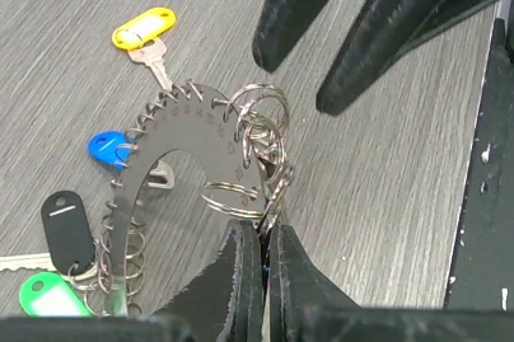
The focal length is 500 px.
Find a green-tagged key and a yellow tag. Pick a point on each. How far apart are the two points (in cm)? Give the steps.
Green-tagged key: pixel (46, 295), depth: about 24.4 cm
Yellow tag: pixel (144, 28), depth: about 33.6 cm
Difference in the image plane: about 15.9 cm
Depth difference = 33.6 - 24.4 = 9.2 cm
Distance = sqrt(difference in the image plane^2 + depth difference^2) = sqrt(15.9^2 + 9.2^2) = 18.4 cm
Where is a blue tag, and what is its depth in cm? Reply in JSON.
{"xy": [102, 146], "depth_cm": 28.2}
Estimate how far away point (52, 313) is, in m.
0.239
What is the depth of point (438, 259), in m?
0.277
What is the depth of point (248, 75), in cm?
33.0
